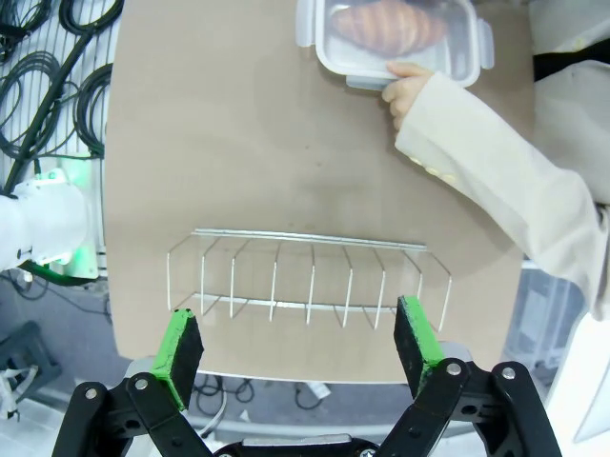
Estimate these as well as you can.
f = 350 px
**Question:** When you look at this picture and think about how far things are from the camera, which would you say is nearer, the point at [110, 223] or the point at [580, 100]?
**Answer:** The point at [580, 100].

**Question:** I'm trying to figure out if the point at [416, 148] or the point at [183, 99] is closer to the camera. Which?
**Answer:** The point at [416, 148].

**Question:** Could you tell me how far apart the point at [183, 99] and the point at [134, 301] really are, in mm? A rough figure will do.
**Answer:** Roughly 287 millimetres.

**Question:** What's the 3D distance the point at [110, 223] to the point at [235, 363], in mm? A rough figure will do.
**Answer:** Roughly 265 millimetres.

**Question:** From where this photo was taken, how far away is the point at [235, 363], in mm? A rough figure will do.
**Answer:** Roughly 454 millimetres.

**Question:** In the actual world, the point at [365, 61] is how far from the point at [580, 100], in mm? A rough figure will do.
**Answer:** Roughly 284 millimetres.

